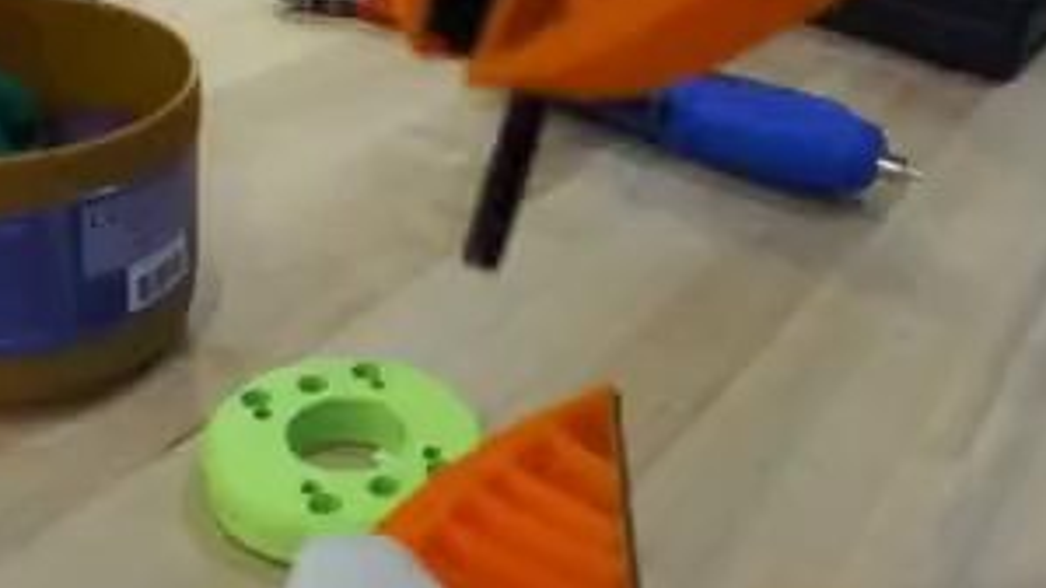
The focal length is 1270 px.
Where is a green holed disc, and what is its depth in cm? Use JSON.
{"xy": [330, 435], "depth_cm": 42.5}
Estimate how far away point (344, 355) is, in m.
0.476
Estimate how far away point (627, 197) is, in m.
0.603
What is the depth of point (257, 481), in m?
0.385
